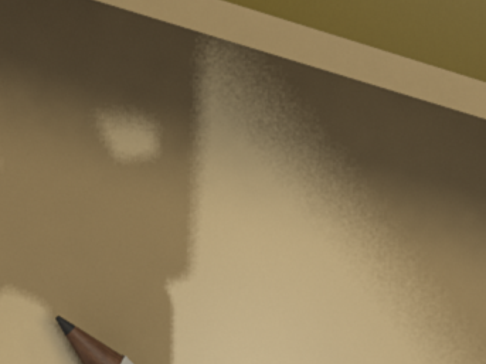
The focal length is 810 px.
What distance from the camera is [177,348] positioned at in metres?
0.19

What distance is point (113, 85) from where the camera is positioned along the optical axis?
0.568 ft

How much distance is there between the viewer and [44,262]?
0.588 ft

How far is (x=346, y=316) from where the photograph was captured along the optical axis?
0.19 m

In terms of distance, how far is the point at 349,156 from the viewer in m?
0.18

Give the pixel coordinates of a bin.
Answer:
(155, 224)

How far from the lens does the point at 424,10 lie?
0.602 ft
